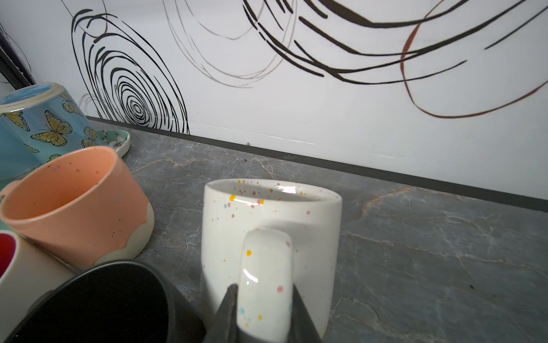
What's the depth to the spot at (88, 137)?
31.9 centimetres
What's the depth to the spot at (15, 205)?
15.9 centimetres
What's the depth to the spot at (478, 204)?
23.3 centimetres
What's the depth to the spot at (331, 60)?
25.4 centimetres
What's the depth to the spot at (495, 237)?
20.7 centimetres
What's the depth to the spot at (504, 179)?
25.3 centimetres
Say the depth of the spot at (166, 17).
30.7 centimetres
